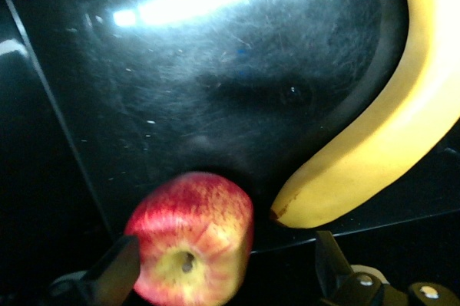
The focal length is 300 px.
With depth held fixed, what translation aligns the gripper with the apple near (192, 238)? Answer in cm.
left 1.7 centimeters, then up 0.9 centimeters
